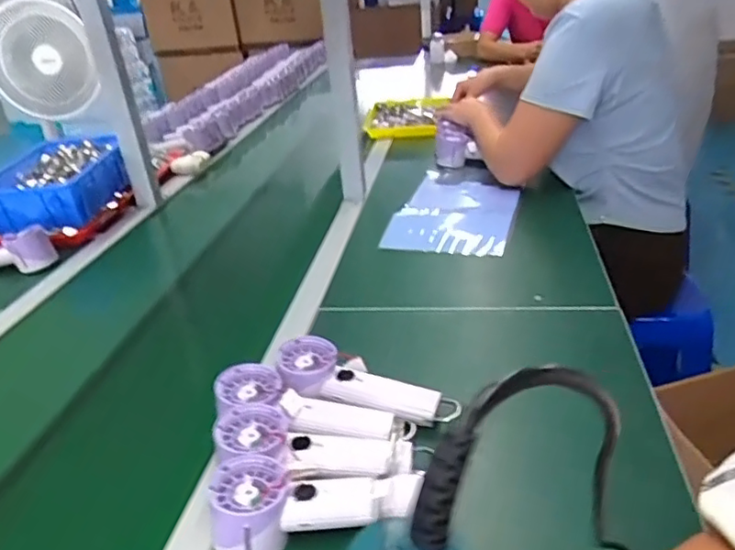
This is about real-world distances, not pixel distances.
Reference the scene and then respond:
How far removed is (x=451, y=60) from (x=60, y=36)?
1344 millimetres

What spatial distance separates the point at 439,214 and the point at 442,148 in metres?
0.291

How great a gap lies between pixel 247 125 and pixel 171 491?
104.1 centimetres

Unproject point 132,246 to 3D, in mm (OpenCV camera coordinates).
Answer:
(-488, -59, 1258)

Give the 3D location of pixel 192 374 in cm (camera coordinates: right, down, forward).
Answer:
(-43.3, 24.7, 148.3)

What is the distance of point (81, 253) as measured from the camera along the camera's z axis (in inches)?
42.87

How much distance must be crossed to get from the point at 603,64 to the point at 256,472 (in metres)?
0.932

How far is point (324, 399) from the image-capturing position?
0.604 metres

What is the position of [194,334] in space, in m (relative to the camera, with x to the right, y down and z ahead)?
(-0.416, 0.143, 1.443)

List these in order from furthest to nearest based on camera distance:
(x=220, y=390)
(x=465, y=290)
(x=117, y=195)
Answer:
1. (x=117, y=195)
2. (x=465, y=290)
3. (x=220, y=390)

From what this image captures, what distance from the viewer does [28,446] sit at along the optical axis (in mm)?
1298

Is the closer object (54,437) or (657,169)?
(657,169)

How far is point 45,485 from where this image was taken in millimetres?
1345

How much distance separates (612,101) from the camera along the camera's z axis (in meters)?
0.995

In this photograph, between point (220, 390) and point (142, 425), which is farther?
point (142, 425)

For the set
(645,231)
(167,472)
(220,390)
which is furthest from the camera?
(167,472)

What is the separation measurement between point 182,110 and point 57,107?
15.22 inches

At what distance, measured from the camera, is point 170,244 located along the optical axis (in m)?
1.348

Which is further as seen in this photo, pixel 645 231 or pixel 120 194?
pixel 120 194

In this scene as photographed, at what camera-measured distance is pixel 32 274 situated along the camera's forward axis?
1022 millimetres

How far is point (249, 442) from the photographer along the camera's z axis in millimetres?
530

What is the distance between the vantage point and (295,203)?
6.999 ft

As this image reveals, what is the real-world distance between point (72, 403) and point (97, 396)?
0.175 feet
